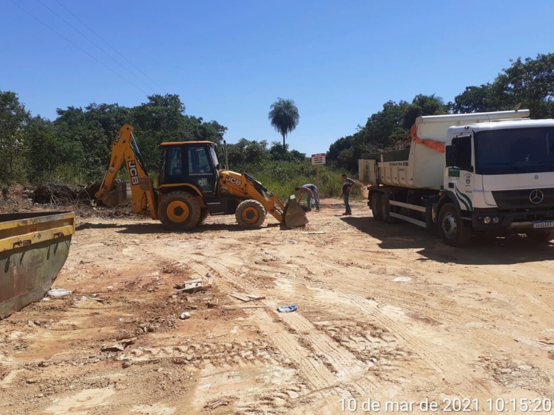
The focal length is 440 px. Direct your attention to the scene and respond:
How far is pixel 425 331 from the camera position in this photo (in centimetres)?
464

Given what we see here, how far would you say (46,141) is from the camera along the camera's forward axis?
893 inches

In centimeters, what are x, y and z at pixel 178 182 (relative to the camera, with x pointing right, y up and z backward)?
(-284, 71, -1271)

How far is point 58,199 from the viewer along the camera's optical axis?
1778 cm

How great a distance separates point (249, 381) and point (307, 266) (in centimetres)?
433

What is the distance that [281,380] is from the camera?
364cm

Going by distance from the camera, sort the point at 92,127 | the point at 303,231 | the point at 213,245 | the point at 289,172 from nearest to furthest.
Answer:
the point at 213,245 < the point at 303,231 < the point at 289,172 < the point at 92,127

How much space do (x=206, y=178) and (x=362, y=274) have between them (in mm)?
6761

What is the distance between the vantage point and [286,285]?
6660mm

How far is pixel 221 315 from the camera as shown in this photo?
5.30 meters

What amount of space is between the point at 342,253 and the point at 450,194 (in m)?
2.56

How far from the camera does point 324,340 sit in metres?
4.46

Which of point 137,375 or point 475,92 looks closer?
point 137,375

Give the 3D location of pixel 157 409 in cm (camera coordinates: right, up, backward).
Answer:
(-90, -152, -330)

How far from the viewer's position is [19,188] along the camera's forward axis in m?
19.1

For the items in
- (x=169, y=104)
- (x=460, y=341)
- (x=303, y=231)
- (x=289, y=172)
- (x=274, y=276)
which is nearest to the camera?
(x=460, y=341)

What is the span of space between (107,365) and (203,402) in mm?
1202

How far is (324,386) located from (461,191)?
252 inches

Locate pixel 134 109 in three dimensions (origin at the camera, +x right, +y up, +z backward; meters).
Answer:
(-15.62, 10.76, -48.19)

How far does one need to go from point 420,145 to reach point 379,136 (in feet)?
90.5

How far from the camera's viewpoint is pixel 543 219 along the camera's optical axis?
322 inches

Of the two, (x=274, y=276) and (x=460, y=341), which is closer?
(x=460, y=341)

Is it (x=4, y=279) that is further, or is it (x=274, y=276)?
(x=274, y=276)
